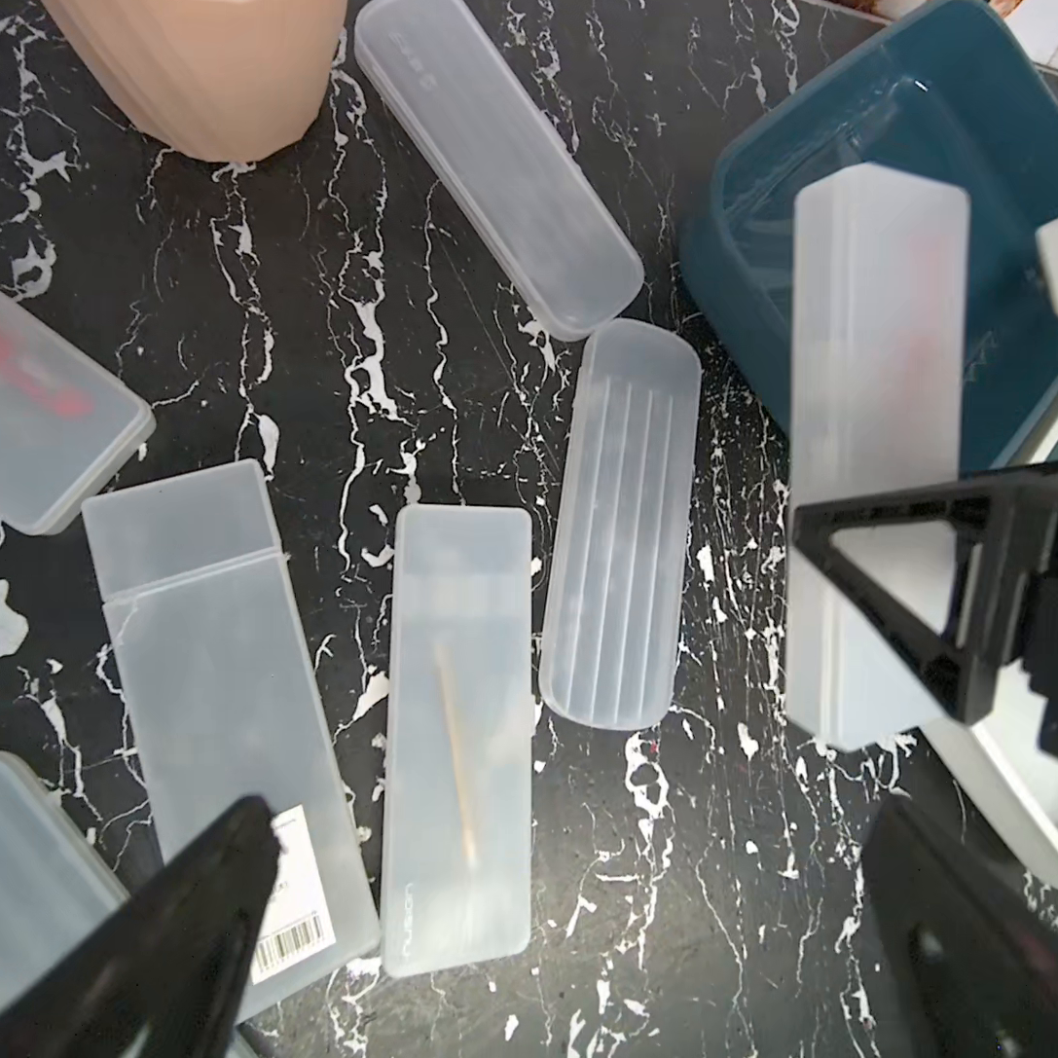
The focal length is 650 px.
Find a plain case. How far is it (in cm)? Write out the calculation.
Location: (458, 757)
Edge pixels: (388, 740), (531, 742)
Size in pixels = √((531 − 388)² + (742 − 740)²) = 143 px
Physical size ≈ 6.8 cm
Depth = focal length × physical size ÷ size in pixels = 650 × 6.8 ÷ 143 = 30.9 cm
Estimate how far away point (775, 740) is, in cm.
39.3
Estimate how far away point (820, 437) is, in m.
0.241
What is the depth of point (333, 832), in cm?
28.4
